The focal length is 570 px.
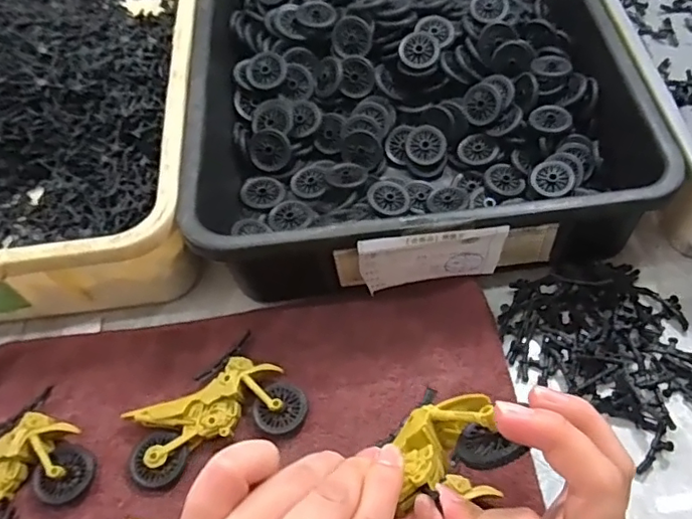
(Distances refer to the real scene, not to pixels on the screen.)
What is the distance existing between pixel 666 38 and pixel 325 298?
485mm

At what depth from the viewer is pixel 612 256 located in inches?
17.97

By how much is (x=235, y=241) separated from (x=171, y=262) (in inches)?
3.16

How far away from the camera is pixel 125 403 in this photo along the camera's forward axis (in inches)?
17.14

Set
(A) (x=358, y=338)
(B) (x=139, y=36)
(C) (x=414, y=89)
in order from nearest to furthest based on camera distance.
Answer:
1. (A) (x=358, y=338)
2. (C) (x=414, y=89)
3. (B) (x=139, y=36)

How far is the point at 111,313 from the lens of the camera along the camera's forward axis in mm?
494

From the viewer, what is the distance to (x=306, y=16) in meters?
0.565

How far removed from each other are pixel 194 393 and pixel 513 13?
0.448 meters

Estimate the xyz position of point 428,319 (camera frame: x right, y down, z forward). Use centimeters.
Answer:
(6.8, 4.7, 43.5)

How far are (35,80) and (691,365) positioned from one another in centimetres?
61.1

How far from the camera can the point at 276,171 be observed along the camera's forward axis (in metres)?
0.538

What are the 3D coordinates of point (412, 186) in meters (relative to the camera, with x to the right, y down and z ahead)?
(0.065, -0.065, 0.518)

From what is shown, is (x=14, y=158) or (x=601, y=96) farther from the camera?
(x=14, y=158)

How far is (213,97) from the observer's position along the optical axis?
0.517m

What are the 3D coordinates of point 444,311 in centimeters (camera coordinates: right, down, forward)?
(8.0, 4.1, 43.6)

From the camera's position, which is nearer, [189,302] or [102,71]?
[189,302]

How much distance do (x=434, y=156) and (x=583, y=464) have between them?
0.382m

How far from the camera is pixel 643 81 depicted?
0.436m

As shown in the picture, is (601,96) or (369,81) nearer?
(601,96)

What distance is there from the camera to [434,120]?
0.528 m

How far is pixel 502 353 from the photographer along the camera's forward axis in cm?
41.5

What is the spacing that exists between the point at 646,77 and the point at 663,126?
0.053 metres

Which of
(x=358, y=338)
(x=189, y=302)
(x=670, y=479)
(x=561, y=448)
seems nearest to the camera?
(x=561, y=448)
